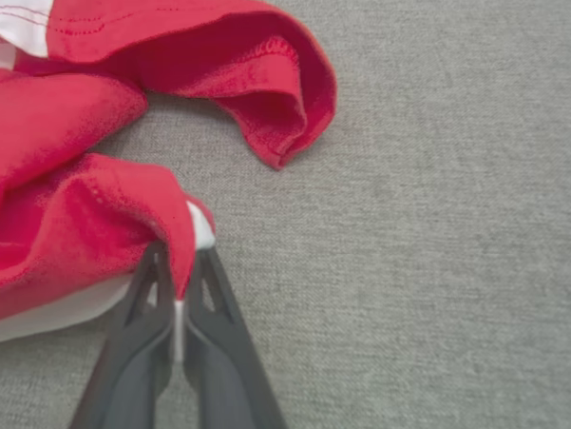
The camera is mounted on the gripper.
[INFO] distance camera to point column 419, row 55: 194 millimeters
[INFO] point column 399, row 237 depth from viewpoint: 143 millimeters
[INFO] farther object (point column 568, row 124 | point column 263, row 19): Point column 568, row 124
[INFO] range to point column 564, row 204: 153 millimeters
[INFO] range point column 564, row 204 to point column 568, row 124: 35 millimeters
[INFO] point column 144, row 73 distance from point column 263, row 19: 45 millimeters
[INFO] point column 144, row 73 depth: 154 millimeters
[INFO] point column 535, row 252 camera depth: 143 millimeters
